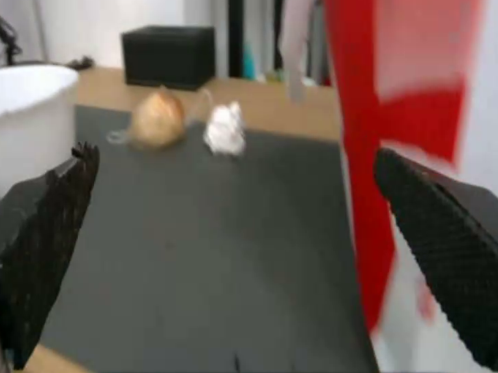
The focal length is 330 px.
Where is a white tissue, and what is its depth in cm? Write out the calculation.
Pixel: (225, 132)
Edge pixels: (206, 128), (243, 128)
Size in the image = 243 - 206 = 37 px
Actual size: about 5.7 cm
Depth = focal length * actual size / size in the image = 330 * 5.7 / 37 = 50.8 cm
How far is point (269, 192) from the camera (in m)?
0.42
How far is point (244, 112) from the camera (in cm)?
63.5
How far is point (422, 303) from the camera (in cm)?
17.5
